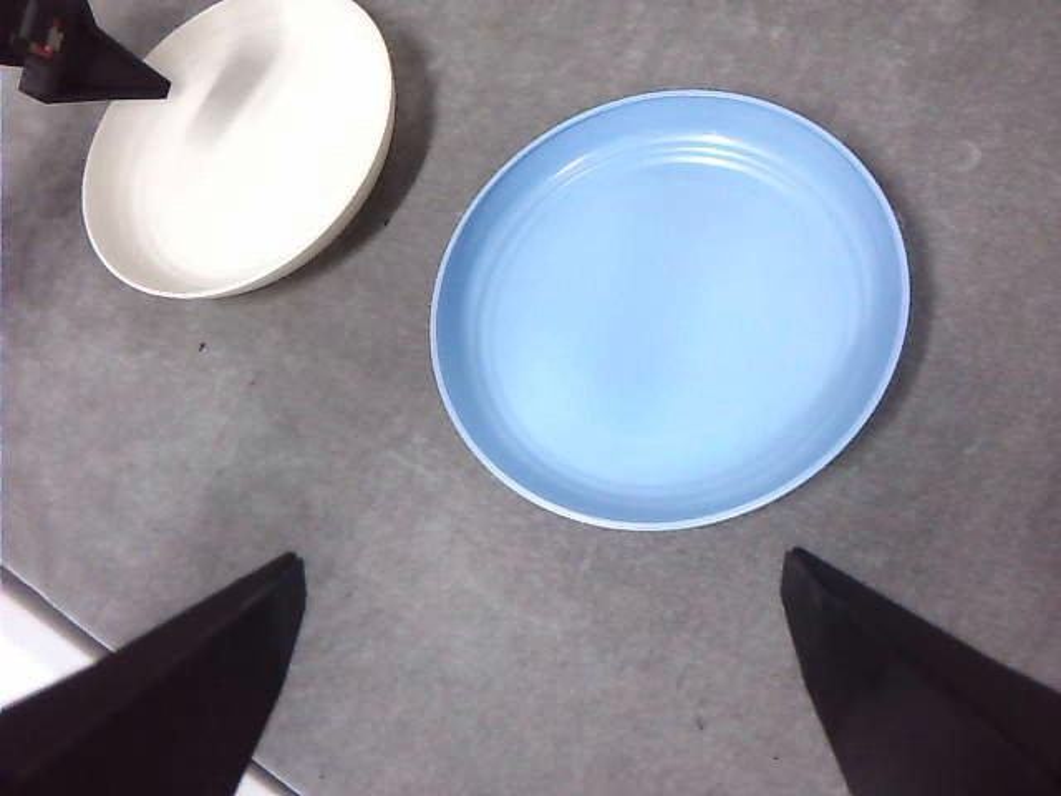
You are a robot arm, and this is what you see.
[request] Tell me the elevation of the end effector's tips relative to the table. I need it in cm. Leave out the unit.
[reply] 19.1
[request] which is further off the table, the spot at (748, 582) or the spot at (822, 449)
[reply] spot at (822, 449)
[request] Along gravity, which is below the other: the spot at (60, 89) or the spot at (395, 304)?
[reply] spot at (395, 304)
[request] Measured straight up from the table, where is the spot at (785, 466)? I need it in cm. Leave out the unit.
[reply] 1.6
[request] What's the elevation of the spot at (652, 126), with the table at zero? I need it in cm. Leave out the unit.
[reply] 1.7
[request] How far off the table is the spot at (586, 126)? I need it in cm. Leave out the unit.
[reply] 2.4
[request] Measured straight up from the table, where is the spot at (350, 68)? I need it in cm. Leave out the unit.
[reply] 1.7
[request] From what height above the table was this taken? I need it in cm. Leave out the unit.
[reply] 31.3
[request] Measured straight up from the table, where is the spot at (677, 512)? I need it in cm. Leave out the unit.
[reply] 1.5
